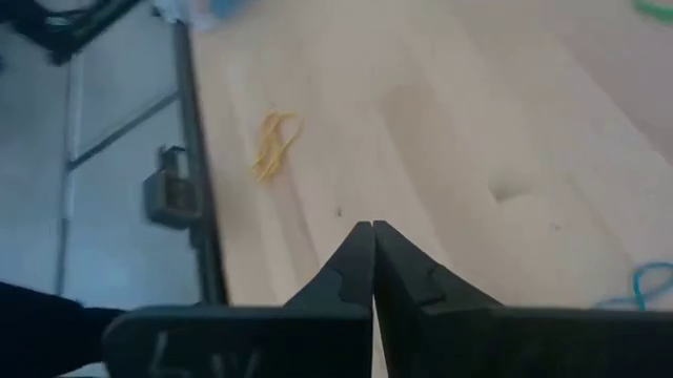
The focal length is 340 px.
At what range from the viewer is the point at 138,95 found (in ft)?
6.20

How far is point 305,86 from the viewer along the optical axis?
349 millimetres

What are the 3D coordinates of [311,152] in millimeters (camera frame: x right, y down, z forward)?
(-21, -32, 318)

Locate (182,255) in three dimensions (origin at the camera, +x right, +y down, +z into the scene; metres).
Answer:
(-0.609, 0.272, 1.367)

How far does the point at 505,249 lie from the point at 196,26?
465mm

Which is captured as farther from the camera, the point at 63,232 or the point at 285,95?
the point at 63,232

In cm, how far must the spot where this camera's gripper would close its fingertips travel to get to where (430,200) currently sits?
16.1

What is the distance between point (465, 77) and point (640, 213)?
151 mm

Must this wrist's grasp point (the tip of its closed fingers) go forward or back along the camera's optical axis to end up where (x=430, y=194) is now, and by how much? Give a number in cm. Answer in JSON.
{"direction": "forward", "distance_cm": 15.0}

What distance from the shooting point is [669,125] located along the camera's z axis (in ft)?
0.69

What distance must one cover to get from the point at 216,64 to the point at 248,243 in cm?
24.3

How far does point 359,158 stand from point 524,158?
0.412ft

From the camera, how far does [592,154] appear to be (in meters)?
0.22

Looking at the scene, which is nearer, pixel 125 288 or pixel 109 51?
pixel 125 288

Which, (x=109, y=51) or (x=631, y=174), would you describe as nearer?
(x=631, y=174)

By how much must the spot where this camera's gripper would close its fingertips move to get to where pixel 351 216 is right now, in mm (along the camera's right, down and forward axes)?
(3, 5, 171)

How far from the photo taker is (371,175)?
11.21 inches

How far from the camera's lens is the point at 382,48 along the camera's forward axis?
32.4 cm

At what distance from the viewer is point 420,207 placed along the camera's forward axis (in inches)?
10.19

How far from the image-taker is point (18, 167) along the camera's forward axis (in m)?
2.19

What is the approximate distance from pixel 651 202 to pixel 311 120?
258 mm

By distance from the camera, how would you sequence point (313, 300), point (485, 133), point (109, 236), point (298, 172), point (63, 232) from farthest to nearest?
1. point (63, 232)
2. point (109, 236)
3. point (298, 172)
4. point (485, 133)
5. point (313, 300)

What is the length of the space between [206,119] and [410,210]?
268 millimetres

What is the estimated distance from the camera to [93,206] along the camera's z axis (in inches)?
67.88

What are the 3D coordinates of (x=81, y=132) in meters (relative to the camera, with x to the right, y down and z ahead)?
(-1.513, -0.329, 2.028)

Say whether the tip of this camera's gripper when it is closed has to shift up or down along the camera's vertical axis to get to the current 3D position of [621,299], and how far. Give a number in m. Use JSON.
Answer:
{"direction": "down", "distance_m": 0.045}

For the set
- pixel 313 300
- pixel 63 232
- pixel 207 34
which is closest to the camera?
pixel 313 300
